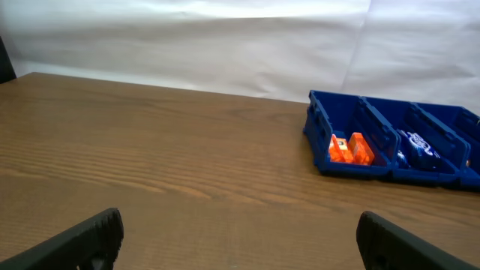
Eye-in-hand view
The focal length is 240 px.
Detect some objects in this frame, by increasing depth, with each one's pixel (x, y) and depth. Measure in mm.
dark blue snack bag: [419, 154], 364 mm
orange snack package: [362, 154], 372 mm
orange snack package: [339, 151], 386 mm
blue plastic bin: [460, 120], 442 mm
blue plastic bin: [406, 116], 457 mm
blue plastic bin: [328, 114], 475 mm

